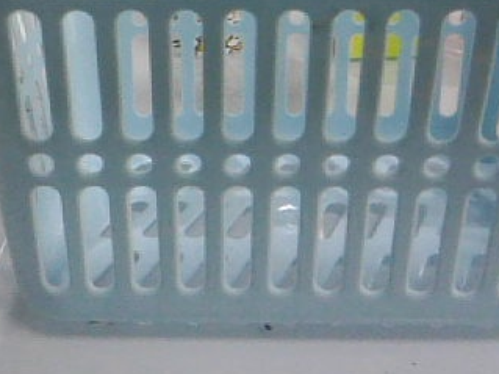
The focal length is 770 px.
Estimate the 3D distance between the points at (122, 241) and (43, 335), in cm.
6.7
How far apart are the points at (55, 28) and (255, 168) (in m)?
0.092
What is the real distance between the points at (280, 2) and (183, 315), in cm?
15.9
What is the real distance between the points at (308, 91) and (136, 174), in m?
0.075
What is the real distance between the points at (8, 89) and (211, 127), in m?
0.077
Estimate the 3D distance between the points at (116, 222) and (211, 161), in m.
0.048
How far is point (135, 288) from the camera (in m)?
0.325
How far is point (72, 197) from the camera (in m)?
0.305
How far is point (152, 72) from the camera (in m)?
0.280
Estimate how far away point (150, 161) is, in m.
0.298
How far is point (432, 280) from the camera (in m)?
0.322
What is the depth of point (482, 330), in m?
0.343
